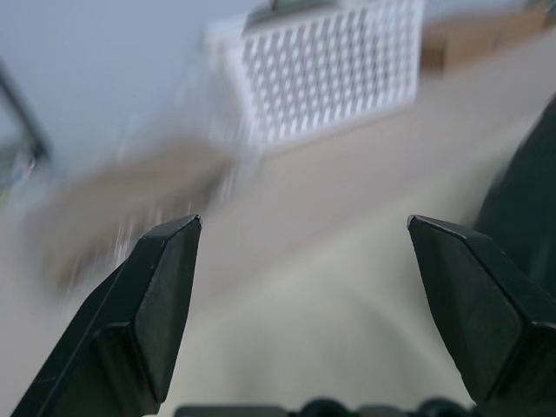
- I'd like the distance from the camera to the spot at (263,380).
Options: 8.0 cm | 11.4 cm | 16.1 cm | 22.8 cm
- 16.1 cm
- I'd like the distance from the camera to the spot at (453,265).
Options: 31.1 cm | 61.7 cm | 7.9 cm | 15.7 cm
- 7.9 cm
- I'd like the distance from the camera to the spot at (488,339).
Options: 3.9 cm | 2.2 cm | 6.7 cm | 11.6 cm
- 6.7 cm
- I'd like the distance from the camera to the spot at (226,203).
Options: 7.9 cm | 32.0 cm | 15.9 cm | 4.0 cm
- 32.0 cm
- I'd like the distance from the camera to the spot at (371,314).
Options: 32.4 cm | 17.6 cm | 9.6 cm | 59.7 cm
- 17.6 cm
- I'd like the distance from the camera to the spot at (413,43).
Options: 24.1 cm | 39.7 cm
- 39.7 cm
